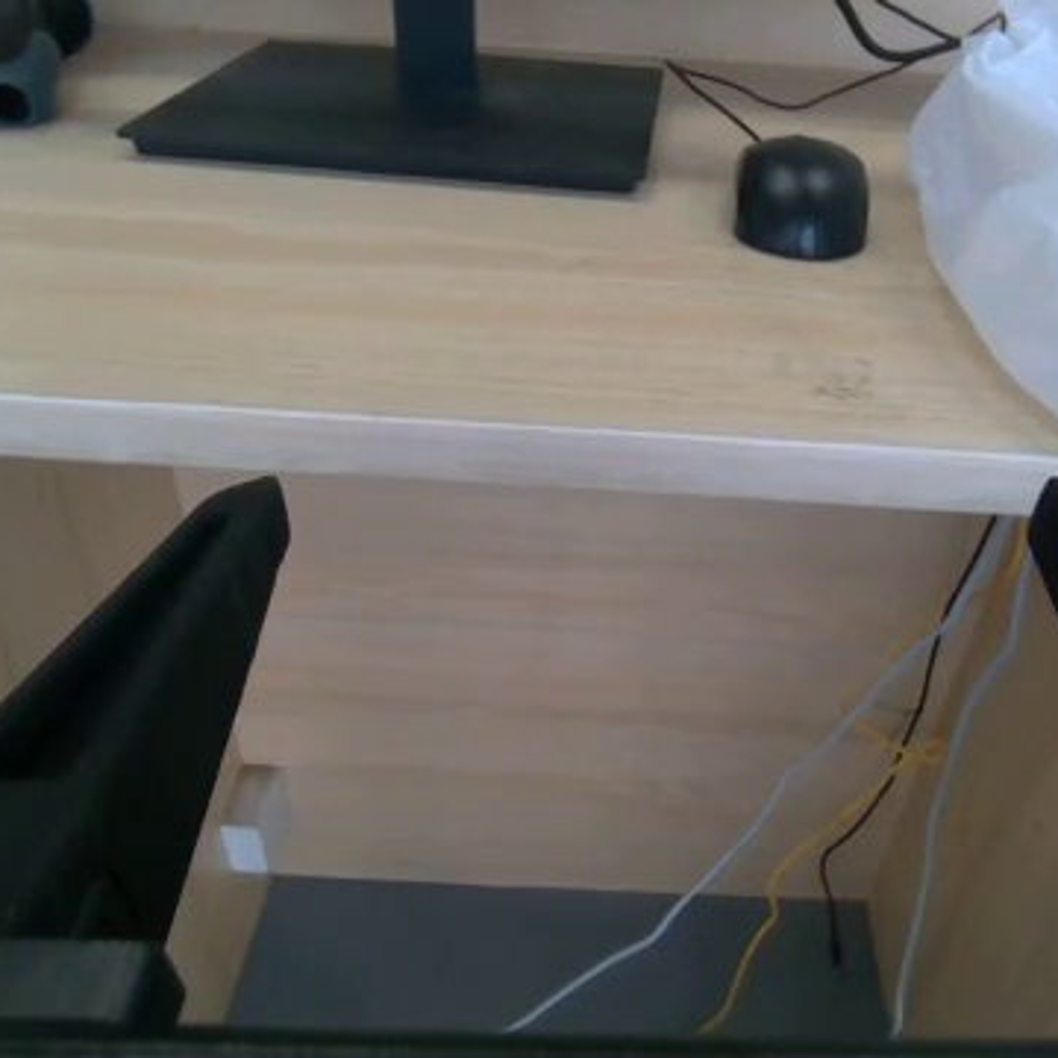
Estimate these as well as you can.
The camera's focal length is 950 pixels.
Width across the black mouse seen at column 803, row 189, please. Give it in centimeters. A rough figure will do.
5 centimeters, roughly.
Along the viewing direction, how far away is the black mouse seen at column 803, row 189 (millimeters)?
Around 358 millimeters.
